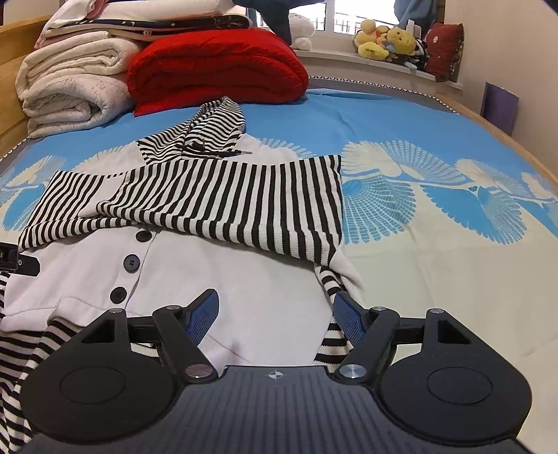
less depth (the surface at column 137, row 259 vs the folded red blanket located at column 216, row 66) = surface at column 137, row 259
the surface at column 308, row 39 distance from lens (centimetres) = 100.5
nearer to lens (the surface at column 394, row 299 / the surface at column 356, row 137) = surface at column 394, row 299
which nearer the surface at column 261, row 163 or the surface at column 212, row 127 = surface at column 261, row 163
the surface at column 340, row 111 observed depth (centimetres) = 69.8
